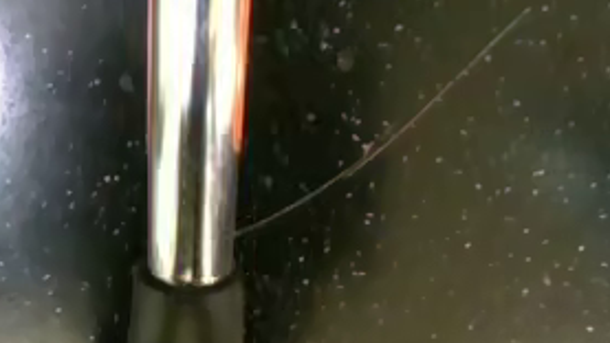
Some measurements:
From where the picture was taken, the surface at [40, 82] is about 3 inches away.
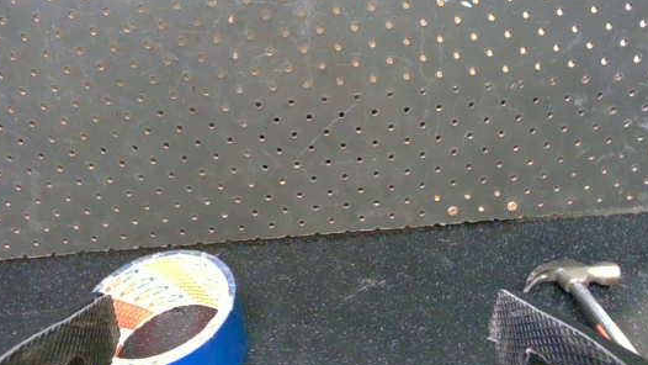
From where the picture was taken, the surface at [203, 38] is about 11 inches away.
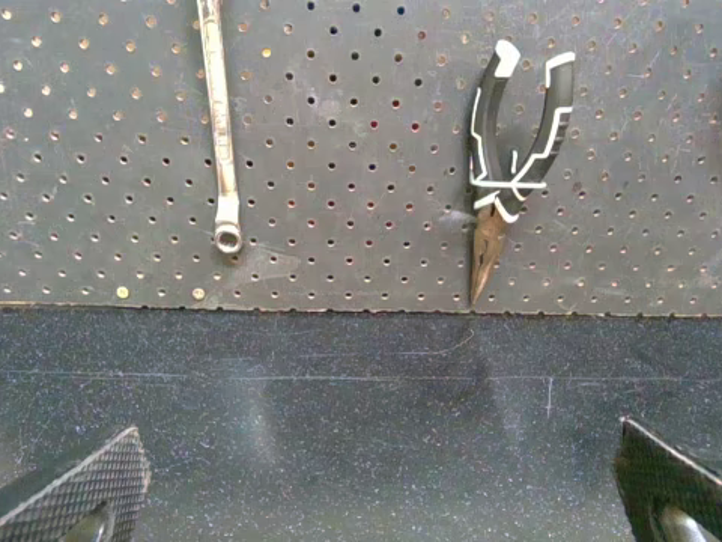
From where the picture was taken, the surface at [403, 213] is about 13 inches away.
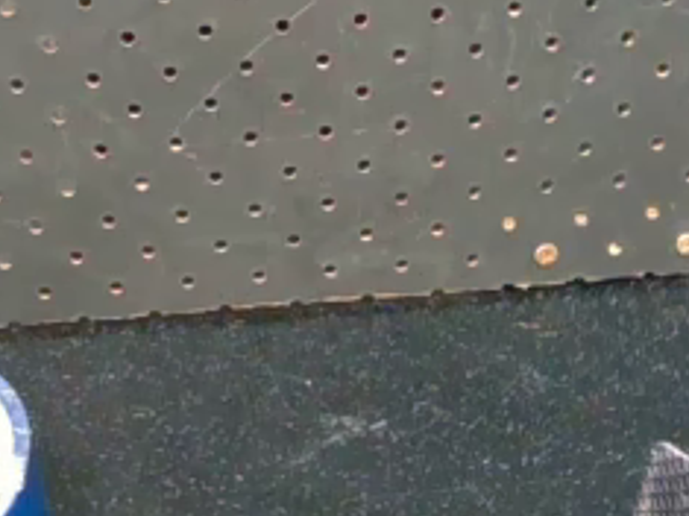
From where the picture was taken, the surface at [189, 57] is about 12 inches away.
